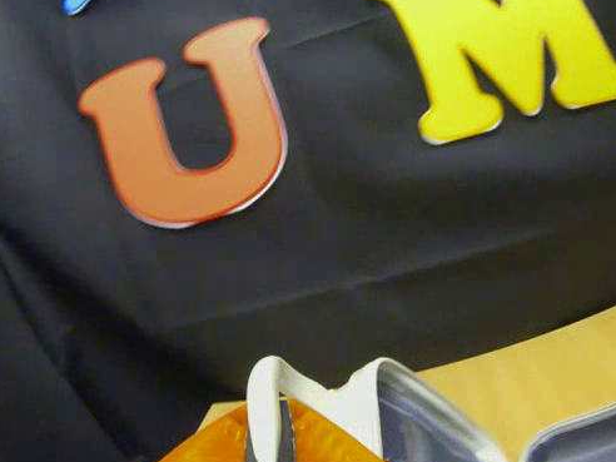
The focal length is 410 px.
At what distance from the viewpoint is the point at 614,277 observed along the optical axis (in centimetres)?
51.5

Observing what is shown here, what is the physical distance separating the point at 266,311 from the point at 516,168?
430 mm

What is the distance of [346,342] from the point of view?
57.7 cm

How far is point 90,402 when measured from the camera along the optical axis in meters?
0.574

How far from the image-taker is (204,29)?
512 millimetres

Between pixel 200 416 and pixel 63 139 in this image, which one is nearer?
pixel 63 139

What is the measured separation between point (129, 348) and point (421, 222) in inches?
20.58

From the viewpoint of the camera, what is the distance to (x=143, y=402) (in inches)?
24.31

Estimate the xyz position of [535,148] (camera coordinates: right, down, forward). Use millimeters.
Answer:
(323, -132, 493)

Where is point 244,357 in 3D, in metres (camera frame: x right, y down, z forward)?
(-0.097, 0.226, 0.597)

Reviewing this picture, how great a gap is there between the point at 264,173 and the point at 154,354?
390 millimetres

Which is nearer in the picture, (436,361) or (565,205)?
(565,205)

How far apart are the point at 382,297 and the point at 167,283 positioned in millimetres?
324

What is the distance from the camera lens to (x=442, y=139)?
1.662ft

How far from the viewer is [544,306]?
536 mm

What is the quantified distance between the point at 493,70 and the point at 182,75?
0.447 metres

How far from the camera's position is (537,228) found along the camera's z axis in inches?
20.23

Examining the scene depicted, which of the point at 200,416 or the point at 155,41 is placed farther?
the point at 200,416

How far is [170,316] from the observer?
593 mm

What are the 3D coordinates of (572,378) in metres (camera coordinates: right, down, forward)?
(0.330, 0.201, 0.383)

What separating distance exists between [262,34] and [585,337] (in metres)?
0.665
